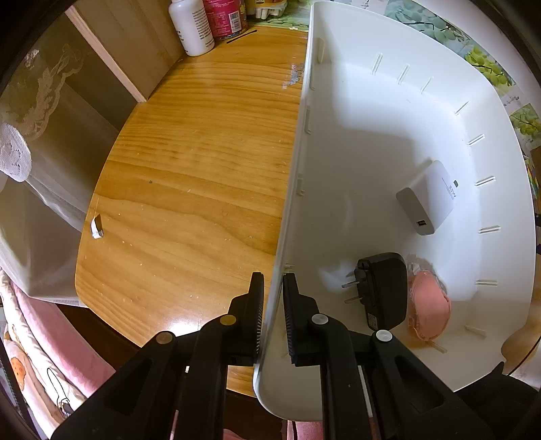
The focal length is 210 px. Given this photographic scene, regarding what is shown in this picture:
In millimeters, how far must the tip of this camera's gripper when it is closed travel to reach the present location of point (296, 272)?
32

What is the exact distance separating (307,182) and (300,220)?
0.104ft

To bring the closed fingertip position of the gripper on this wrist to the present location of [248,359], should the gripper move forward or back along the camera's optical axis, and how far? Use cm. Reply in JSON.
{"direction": "back", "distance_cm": 6.4}

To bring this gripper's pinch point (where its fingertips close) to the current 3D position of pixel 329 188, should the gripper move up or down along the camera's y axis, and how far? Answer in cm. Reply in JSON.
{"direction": "up", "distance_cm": 6.6}

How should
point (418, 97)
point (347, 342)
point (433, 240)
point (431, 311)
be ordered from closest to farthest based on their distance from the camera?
point (347, 342) → point (431, 311) → point (433, 240) → point (418, 97)

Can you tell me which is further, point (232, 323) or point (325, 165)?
point (325, 165)

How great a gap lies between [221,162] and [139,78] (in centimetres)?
16.5

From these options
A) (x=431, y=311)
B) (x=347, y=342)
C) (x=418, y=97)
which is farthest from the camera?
(x=418, y=97)

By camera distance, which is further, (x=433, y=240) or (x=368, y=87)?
(x=368, y=87)

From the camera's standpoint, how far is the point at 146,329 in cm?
15.6

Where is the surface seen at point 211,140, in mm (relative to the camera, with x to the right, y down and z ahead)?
(-56, -81, 179)

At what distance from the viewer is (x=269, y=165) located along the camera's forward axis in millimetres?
173

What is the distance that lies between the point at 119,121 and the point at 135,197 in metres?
0.17

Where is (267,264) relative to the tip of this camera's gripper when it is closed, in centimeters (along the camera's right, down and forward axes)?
(-0.2, -0.5, 3.1)

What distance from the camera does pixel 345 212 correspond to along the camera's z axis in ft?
0.53

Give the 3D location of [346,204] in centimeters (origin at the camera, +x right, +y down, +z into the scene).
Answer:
(6.2, -1.8, 16.3)

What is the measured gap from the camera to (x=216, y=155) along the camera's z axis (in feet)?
0.58

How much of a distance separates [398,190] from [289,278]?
0.448 feet

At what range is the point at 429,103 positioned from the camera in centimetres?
17.8

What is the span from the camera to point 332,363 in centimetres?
5.4

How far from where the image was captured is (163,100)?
19.2 centimetres

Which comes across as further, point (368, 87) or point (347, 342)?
point (368, 87)

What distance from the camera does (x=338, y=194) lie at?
164 millimetres

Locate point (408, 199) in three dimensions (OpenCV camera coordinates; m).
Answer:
(0.116, -0.023, 0.146)

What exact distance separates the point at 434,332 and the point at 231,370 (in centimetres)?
19.0

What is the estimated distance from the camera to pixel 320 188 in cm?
16.5

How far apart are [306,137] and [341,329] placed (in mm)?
155
